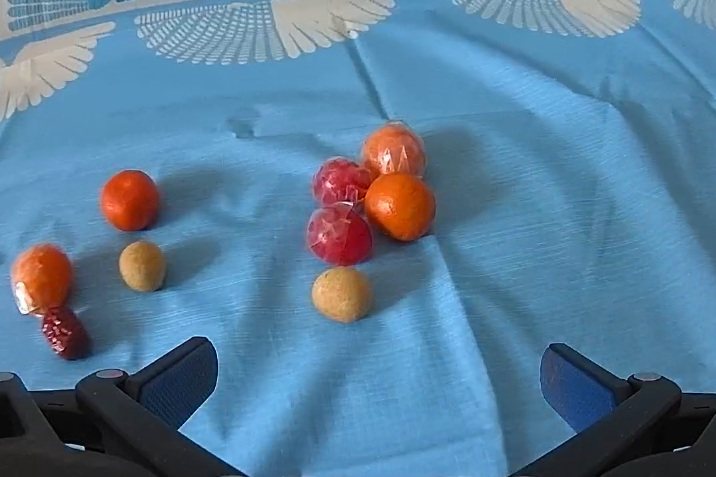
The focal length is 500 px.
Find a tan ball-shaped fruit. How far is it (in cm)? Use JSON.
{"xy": [341, 293], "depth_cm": 22.1}
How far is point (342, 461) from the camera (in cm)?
18.0
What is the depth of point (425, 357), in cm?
21.3
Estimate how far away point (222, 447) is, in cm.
18.2
